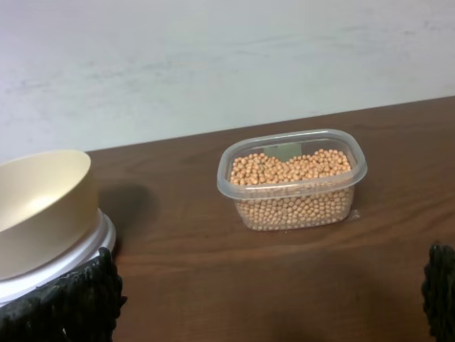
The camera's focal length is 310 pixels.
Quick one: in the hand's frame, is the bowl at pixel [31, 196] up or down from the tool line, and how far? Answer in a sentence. The up/down move of the end effector in its own frame that lines it up with the bowl at pixel [31, 196] is 11.4 centimeters down.
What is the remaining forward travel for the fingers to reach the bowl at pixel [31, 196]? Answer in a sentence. For the fingertips to be even with the bowl at pixel [31, 196], the arm must advance 25.6 centimeters.
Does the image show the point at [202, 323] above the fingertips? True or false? False.
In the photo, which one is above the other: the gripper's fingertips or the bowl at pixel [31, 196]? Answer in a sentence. In the photo, the bowl at pixel [31, 196] is above the gripper's fingertips.
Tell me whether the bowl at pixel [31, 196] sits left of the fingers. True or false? True.
